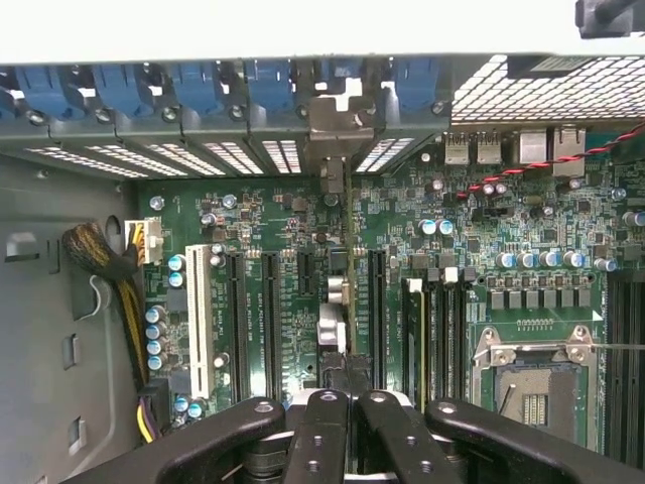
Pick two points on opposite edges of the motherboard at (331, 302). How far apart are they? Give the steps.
Physical span ≈ 28.2 cm
Endpoints: (147, 307), (623, 295)
Apparent span = √((623 - 147)² + (307 - 295)²) = 476 px
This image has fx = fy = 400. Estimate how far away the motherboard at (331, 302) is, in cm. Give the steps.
Depth = focal length · physical span / apparent span = 400 · 28.2 / 476 = 23.7 cm
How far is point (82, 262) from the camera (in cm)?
16.1
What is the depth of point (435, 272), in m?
0.216
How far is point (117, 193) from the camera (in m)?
0.217
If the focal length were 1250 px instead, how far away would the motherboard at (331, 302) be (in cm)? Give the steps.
Depth = focal length · physical span / apparent span = 1250 · 28.2 / 476 = 74.1 cm
